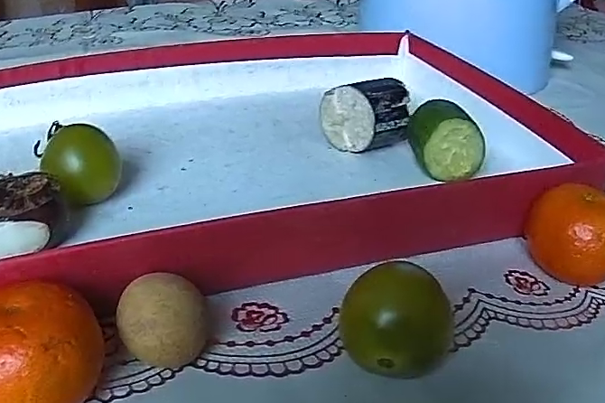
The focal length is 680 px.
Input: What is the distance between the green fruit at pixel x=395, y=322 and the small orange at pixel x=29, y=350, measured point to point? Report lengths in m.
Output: 0.101
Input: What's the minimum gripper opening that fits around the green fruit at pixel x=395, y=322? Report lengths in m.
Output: 0.034
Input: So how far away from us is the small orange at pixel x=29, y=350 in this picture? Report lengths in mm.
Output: 172
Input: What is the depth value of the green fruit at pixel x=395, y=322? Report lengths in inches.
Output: 7.4
